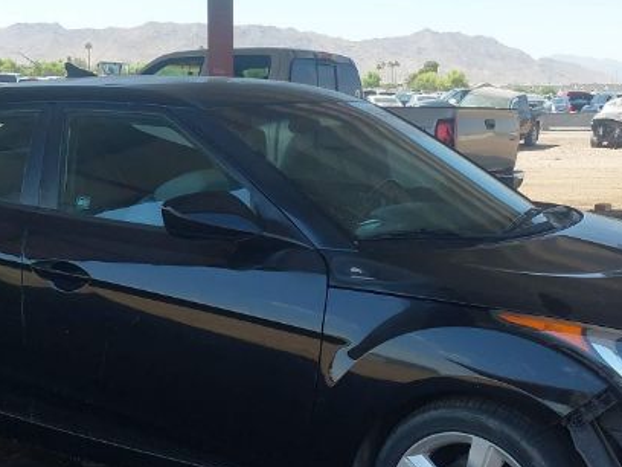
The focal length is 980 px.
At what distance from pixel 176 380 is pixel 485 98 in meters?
30.0

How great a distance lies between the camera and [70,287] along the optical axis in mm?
3591

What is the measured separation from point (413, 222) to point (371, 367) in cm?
75

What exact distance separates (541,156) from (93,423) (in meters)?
25.2

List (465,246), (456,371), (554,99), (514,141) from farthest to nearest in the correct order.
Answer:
(554,99) > (514,141) > (465,246) > (456,371)

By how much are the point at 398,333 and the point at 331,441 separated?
17.3 inches

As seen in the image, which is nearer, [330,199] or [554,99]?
[330,199]

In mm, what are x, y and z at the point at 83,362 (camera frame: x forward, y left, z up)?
(3589, 830, -471)

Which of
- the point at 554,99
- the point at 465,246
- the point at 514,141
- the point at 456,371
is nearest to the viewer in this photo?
the point at 456,371

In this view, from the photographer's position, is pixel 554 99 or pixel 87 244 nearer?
pixel 87 244

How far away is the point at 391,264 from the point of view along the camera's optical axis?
317 cm

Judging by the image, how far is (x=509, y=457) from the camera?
2858 mm

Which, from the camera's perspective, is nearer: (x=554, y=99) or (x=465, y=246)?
(x=465, y=246)

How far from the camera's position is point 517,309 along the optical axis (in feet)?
9.69

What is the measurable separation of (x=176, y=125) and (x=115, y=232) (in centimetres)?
45

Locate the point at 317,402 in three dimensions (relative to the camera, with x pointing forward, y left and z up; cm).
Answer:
(315, -2, -55)

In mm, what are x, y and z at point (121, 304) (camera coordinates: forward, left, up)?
(3483, 668, -252)

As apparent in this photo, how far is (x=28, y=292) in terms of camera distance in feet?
12.1

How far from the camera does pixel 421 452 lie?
3024 millimetres

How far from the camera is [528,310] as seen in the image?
2945mm

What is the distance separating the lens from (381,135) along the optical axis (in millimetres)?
4289

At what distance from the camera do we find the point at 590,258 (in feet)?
11.6

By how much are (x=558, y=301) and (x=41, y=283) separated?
1874 millimetres
